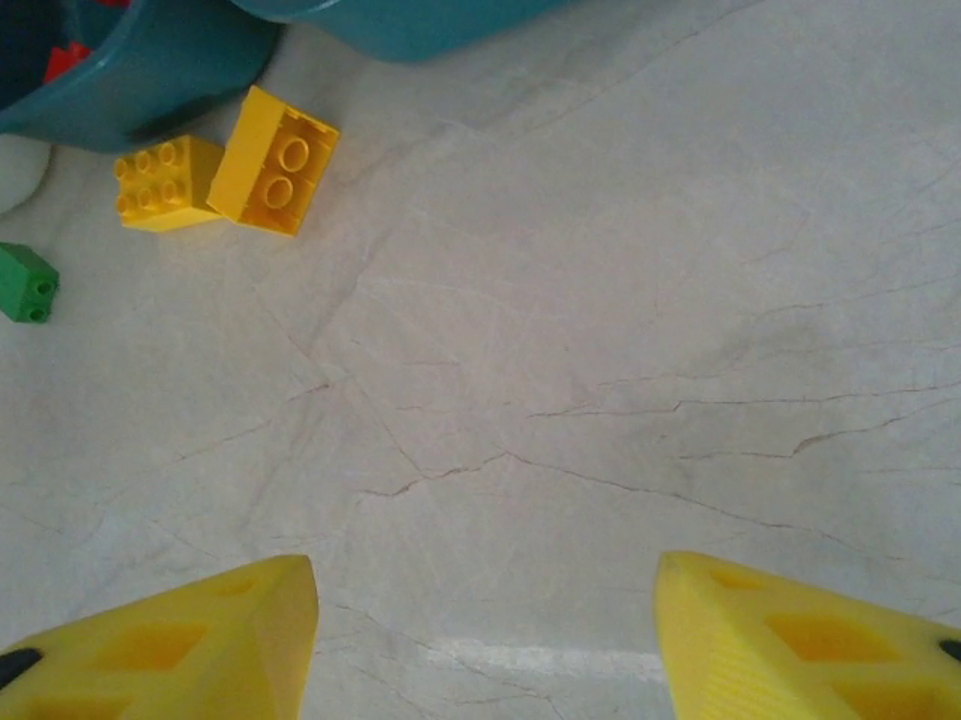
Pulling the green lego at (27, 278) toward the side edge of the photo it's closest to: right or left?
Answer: Left.
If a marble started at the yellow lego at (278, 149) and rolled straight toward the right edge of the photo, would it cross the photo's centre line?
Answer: Yes.
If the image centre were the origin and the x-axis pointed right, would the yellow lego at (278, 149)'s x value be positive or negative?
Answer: Negative.
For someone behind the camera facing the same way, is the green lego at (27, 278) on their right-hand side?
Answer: No.
